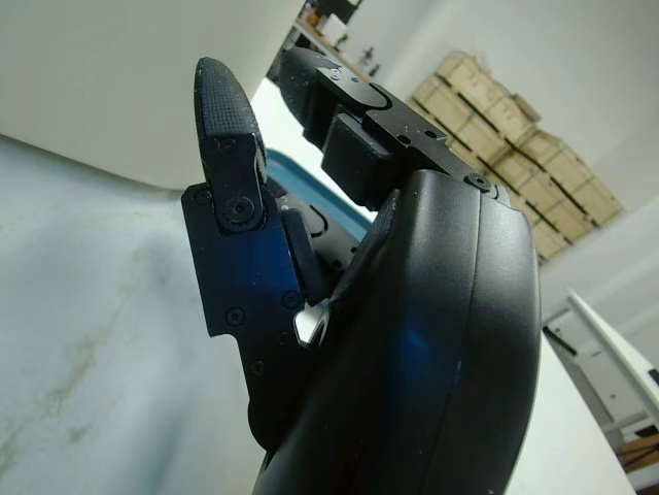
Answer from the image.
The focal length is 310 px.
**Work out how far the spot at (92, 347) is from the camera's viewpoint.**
Roughly 0.3 feet.

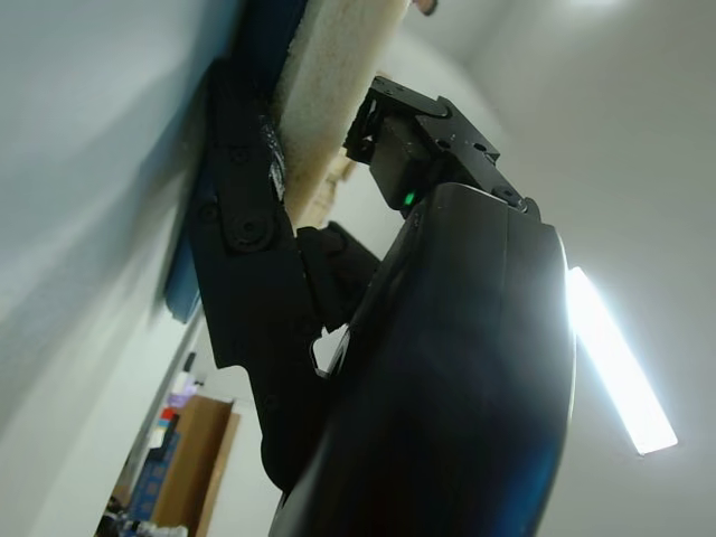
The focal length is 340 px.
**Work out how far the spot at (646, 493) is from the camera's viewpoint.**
Roughly 5.3 feet.

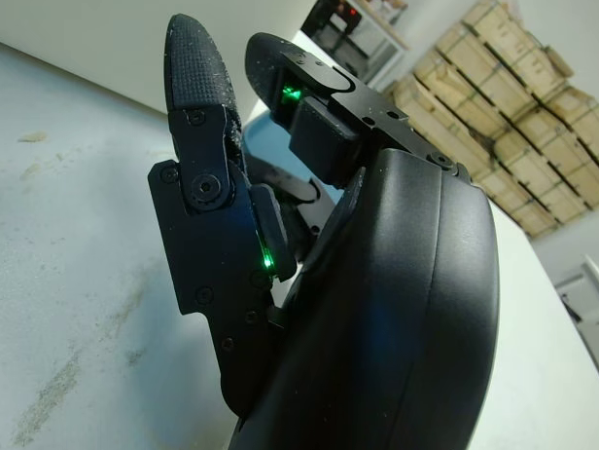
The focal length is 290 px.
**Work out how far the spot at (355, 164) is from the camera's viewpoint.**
Roughly 0.3 feet.

